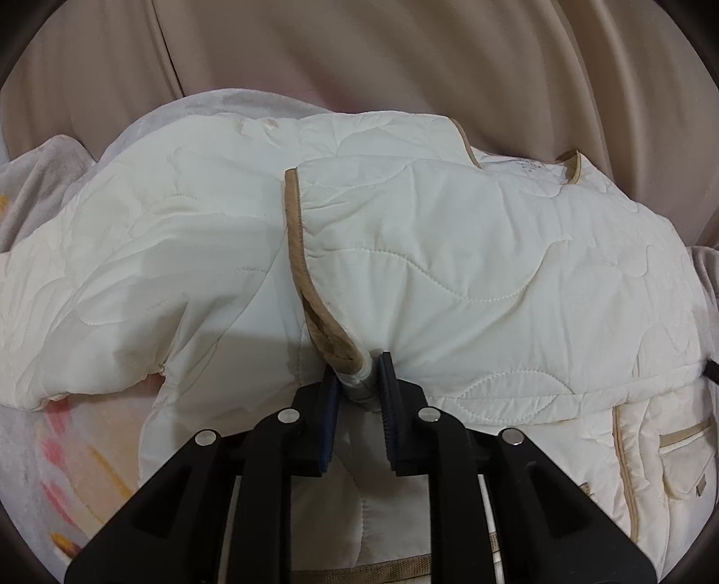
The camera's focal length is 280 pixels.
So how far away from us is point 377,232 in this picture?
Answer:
144 mm
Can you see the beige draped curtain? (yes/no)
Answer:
Yes
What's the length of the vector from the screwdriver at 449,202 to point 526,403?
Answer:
There isn't a screwdriver in this view.
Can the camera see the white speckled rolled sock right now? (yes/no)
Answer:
No
